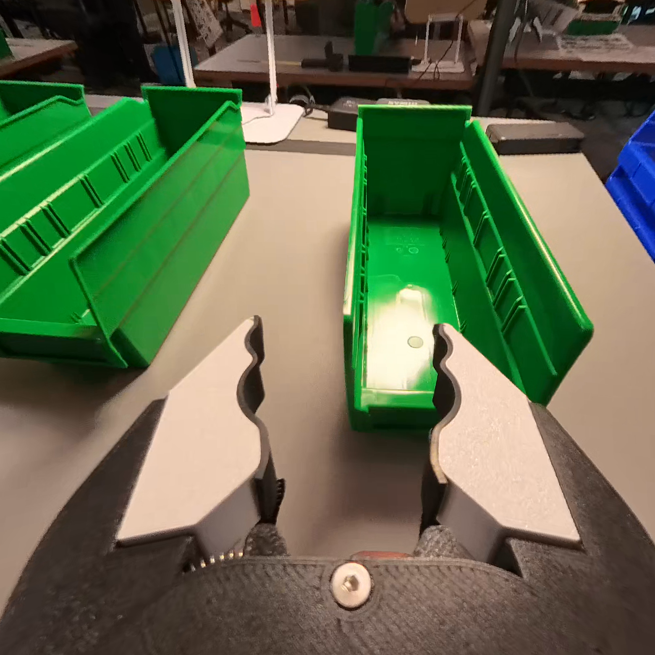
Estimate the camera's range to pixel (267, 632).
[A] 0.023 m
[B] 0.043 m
B
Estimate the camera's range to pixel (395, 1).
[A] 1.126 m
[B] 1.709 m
B
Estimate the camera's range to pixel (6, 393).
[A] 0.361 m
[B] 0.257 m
B
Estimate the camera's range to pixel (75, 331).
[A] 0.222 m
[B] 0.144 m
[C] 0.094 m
A
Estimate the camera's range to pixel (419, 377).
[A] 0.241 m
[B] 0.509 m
A
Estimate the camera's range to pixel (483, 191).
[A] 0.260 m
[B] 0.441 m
A
